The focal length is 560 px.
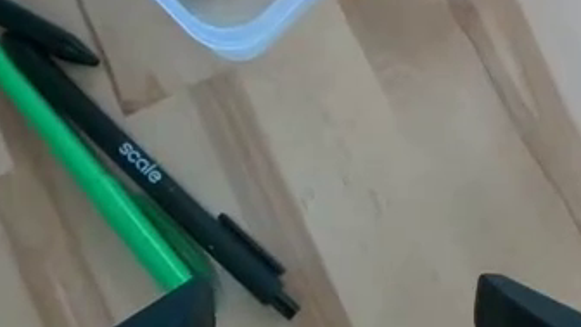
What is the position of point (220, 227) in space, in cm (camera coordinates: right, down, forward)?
(-2.4, 2.2, 19.3)

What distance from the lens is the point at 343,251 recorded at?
0.630 feet

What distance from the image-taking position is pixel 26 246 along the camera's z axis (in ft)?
0.655

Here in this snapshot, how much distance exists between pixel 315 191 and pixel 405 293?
1.84 inches

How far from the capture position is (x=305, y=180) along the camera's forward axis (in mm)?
198

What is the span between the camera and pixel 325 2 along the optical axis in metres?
0.210

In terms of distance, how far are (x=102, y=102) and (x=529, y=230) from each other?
15.8 centimetres

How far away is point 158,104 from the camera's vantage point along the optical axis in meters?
0.207

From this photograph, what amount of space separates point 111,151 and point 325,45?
85 millimetres

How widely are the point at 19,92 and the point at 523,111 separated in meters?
0.179

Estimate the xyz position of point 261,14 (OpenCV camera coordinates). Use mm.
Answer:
(-10, -53, 210)

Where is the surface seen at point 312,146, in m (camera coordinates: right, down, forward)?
(0.008, -0.006, 0.200)

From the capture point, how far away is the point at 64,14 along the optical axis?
0.216 metres

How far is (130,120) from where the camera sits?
20.6 centimetres

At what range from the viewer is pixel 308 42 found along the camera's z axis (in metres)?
0.208

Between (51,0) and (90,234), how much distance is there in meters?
0.089

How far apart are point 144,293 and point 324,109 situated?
0.090m

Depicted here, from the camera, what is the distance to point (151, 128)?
0.205 m
